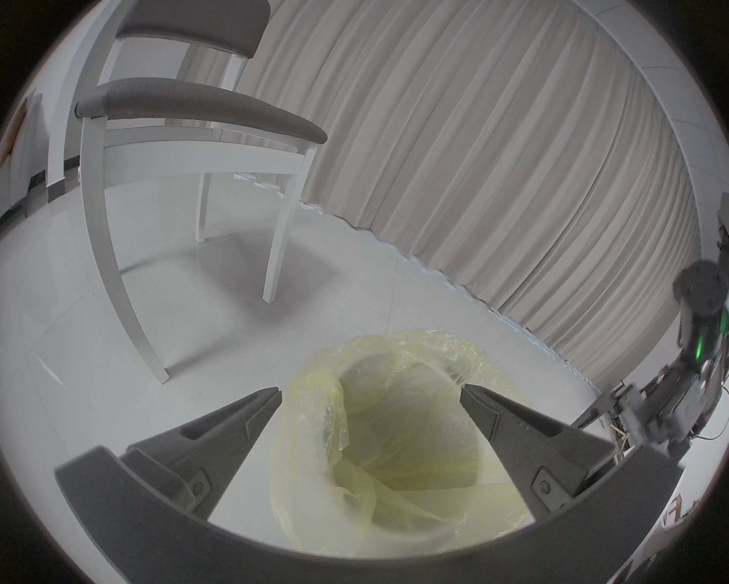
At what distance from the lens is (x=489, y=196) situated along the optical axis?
101.5 centimetres

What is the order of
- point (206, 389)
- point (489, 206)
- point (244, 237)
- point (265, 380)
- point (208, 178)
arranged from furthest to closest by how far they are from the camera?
1. point (489, 206)
2. point (244, 237)
3. point (208, 178)
4. point (265, 380)
5. point (206, 389)

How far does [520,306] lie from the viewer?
4.231 feet

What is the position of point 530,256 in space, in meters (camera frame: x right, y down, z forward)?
(1.151, -0.257, 1.098)

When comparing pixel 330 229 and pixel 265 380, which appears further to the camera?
pixel 330 229

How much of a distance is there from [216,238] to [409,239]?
107.9 centimetres

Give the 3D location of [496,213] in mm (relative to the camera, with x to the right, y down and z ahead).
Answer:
(839, -505, 1058)

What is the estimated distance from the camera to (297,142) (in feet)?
0.950

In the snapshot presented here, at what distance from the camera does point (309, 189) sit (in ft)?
3.967

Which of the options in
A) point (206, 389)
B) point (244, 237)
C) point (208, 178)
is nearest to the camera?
point (206, 389)

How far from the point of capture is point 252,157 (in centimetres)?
22.2

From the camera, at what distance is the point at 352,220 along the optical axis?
4.176 ft

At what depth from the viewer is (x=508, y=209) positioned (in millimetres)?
1006

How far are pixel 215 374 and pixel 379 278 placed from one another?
29.61 inches

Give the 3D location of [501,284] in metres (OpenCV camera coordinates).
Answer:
(1.015, -0.061, 1.274)

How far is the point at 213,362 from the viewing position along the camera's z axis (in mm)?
339

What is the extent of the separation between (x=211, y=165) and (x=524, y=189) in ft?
4.812

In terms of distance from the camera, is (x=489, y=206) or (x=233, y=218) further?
(x=489, y=206)

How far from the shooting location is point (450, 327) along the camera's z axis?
0.901 m

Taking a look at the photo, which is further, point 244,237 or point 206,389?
point 244,237

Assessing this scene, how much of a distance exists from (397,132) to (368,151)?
8.25 inches

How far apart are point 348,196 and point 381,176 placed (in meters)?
0.252

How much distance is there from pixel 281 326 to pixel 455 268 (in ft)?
4.024
